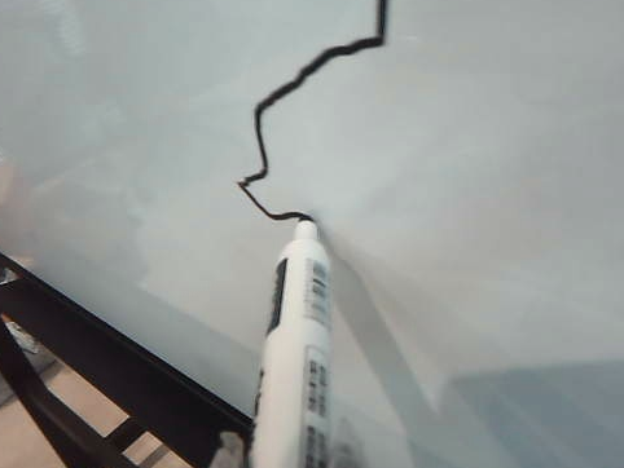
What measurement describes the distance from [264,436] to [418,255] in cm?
8.0

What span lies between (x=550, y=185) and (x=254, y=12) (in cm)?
8.8

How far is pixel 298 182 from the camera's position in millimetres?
183

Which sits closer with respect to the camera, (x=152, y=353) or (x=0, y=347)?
(x=152, y=353)

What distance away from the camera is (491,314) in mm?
154

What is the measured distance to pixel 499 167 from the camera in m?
0.128

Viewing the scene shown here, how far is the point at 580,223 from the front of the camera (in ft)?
0.397

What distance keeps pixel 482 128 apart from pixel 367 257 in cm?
6.5

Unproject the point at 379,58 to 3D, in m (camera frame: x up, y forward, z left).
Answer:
(0.040, 0.134, -0.016)

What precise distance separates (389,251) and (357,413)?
9.6 cm

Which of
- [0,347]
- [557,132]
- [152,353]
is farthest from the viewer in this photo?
[0,347]

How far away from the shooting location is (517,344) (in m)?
0.154

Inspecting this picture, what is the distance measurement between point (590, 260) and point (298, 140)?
86 mm

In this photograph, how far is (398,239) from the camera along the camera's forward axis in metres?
0.165

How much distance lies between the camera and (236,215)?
22.3 cm

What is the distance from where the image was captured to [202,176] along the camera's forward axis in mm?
225

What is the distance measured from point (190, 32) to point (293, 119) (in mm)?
43

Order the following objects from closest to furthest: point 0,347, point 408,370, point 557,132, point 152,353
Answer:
point 557,132, point 408,370, point 152,353, point 0,347

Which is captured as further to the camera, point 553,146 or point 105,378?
point 105,378

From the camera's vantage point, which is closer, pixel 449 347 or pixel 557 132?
pixel 557 132

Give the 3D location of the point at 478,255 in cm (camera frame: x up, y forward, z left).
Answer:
(-0.5, 14.6, -4.2)

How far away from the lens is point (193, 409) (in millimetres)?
373

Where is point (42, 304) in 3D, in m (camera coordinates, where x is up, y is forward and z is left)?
(-0.058, 0.502, 0.223)
